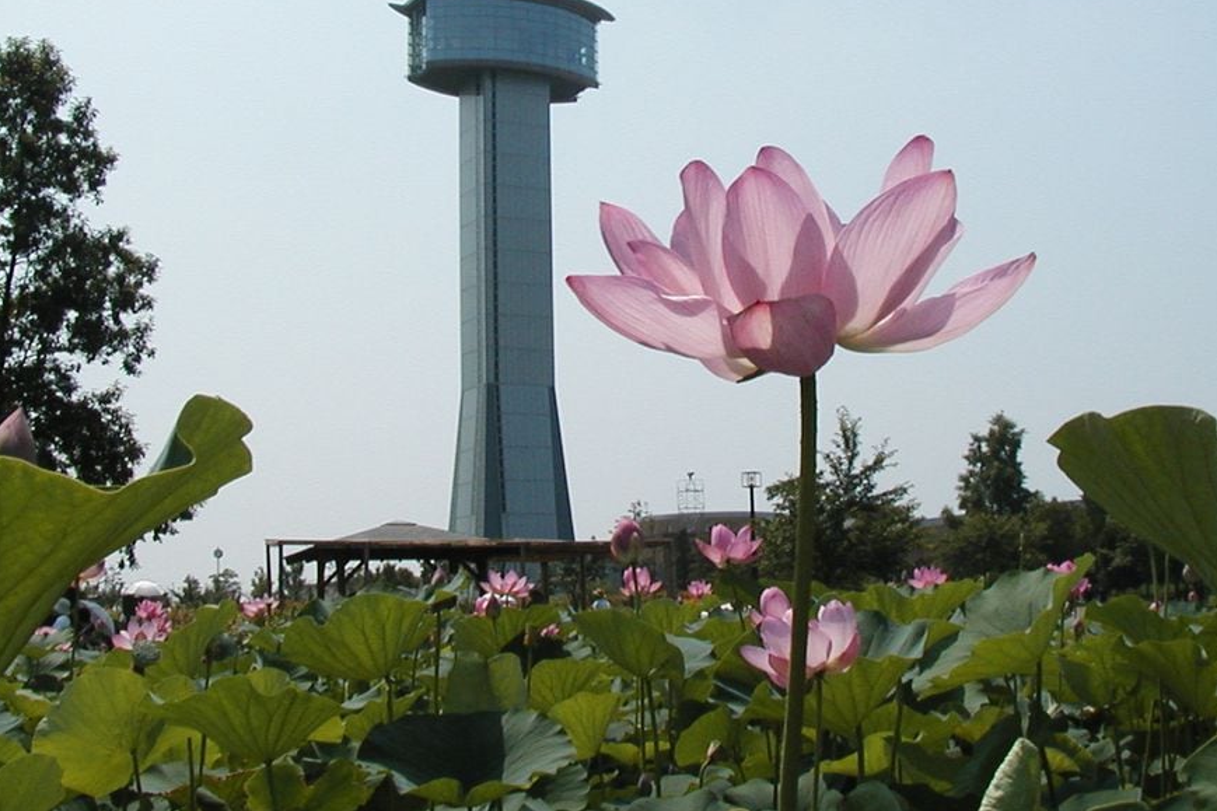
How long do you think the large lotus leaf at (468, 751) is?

~0.36 m

